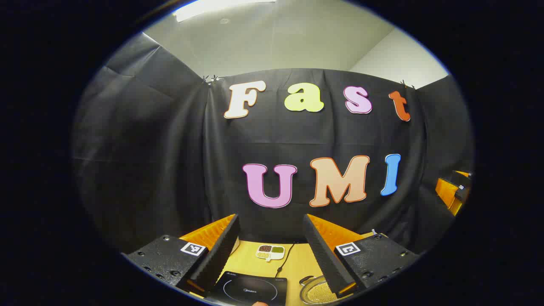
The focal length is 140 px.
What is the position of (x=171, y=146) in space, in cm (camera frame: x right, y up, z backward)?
(-49.8, 4.4, -53.6)

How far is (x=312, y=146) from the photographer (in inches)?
27.53

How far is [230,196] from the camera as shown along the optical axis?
754 millimetres

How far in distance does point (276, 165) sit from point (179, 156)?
1.718 feet

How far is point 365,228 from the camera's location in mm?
544

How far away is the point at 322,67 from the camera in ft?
5.585

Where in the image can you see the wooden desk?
[297,263]

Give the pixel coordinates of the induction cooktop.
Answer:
[250,290]

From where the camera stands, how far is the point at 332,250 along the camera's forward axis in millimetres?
68

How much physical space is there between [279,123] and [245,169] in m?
0.350

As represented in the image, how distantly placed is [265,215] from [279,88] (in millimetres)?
906

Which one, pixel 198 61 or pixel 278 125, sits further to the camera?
pixel 198 61

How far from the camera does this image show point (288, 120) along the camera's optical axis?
2.456 ft

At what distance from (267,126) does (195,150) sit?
0.473 m

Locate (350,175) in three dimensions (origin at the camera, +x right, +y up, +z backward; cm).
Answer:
(41.2, -12.5, -62.2)

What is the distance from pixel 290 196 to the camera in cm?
68.7

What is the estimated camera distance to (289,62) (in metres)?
1.662

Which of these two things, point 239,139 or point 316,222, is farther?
point 239,139

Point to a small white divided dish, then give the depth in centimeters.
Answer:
(270,252), 57.7 centimeters

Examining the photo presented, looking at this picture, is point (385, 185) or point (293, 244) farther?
point (293, 244)
